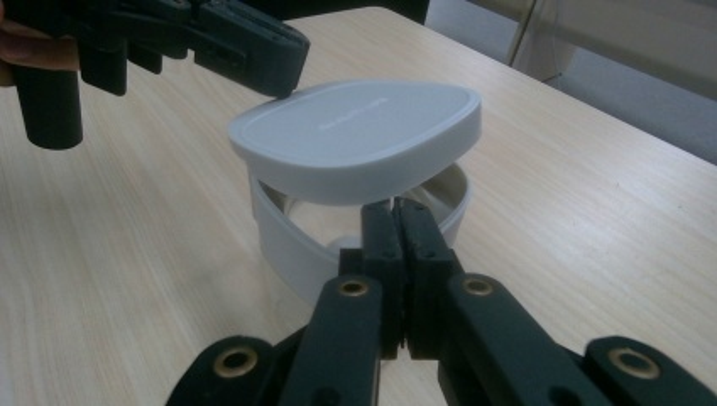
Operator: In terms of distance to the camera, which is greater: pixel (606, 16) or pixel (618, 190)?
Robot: Pixel (606, 16)
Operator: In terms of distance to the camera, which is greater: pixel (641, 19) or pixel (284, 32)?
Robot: Pixel (641, 19)
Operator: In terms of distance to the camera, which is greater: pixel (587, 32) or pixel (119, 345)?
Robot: Pixel (587, 32)
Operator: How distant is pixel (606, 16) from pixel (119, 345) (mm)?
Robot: 1754 mm
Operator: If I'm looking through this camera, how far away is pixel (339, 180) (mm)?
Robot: 104 mm
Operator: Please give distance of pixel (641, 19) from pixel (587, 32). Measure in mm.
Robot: 175 mm
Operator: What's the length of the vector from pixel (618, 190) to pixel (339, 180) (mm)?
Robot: 306 mm
